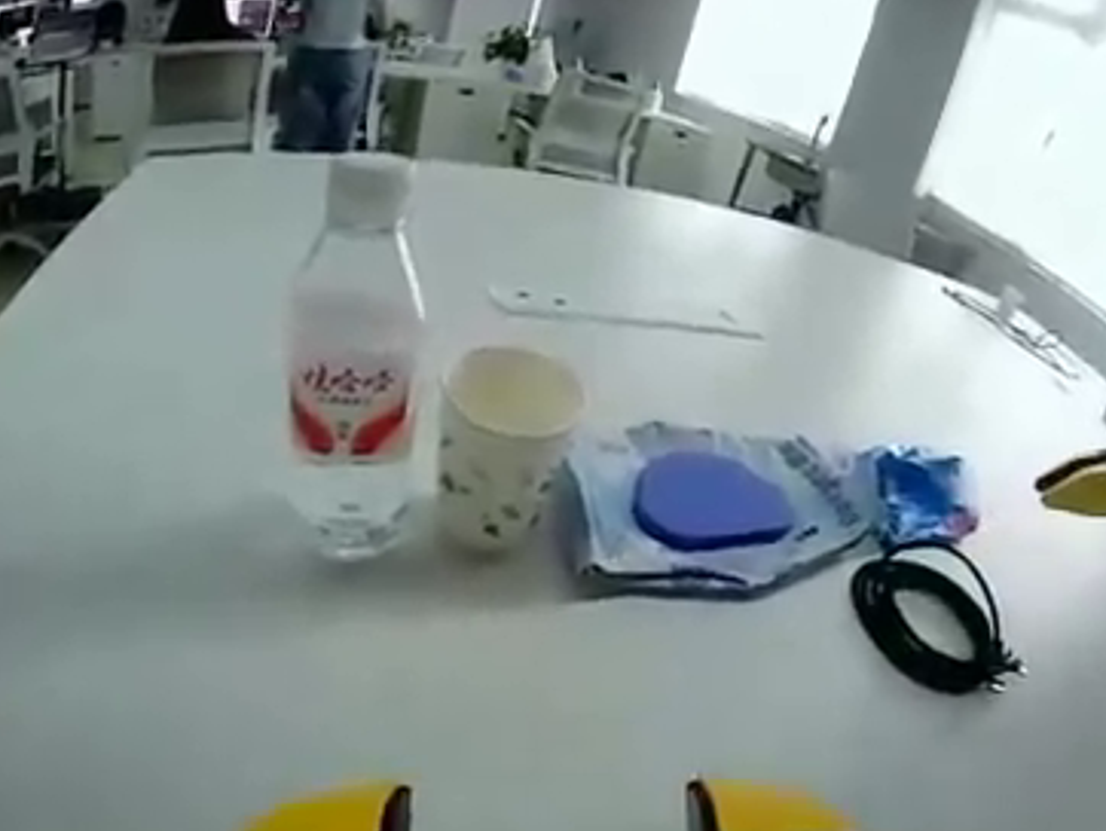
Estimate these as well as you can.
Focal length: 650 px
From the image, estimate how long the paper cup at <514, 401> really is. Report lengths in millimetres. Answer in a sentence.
It measures roughly 100 mm.
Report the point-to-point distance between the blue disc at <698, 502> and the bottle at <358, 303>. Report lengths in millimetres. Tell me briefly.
Looks like 224 mm.
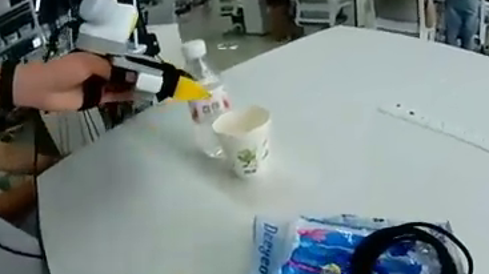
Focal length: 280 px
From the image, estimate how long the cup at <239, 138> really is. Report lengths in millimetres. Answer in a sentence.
It measures roughly 89 mm.
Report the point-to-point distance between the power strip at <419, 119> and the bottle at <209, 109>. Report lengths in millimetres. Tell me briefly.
Looks like 348 mm.
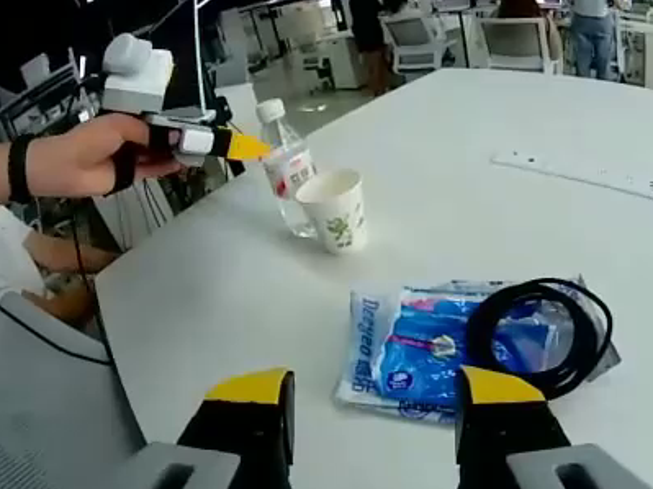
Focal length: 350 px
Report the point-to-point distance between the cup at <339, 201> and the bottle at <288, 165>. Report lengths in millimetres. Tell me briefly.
Looks like 85 mm.
